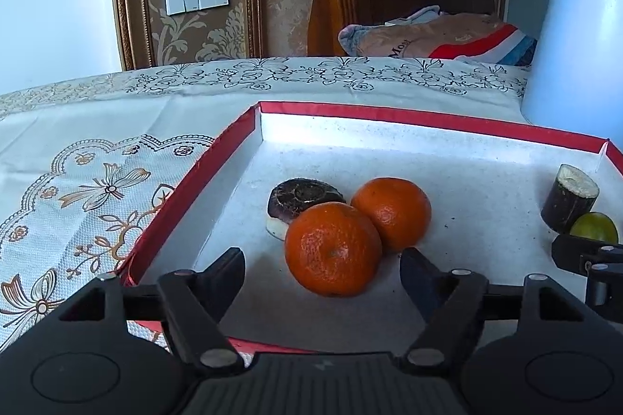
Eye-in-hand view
Q: Moving the center of a region of interest from the orange at (332, 246) over to the green fruit at (592, 225), is the horizontal move to the left or right?
A: Right.
Q: Pulling a string tight with the green fruit at (592, 225) as the anchor and the orange at (332, 246) as the far end, which way does it stretch in the image, left or right?
A: Left.
Q: Looking at a transparency of this image from the side where it reads correctly, is the patterned cloth at (61, 174) to the right or left?
A: Left.
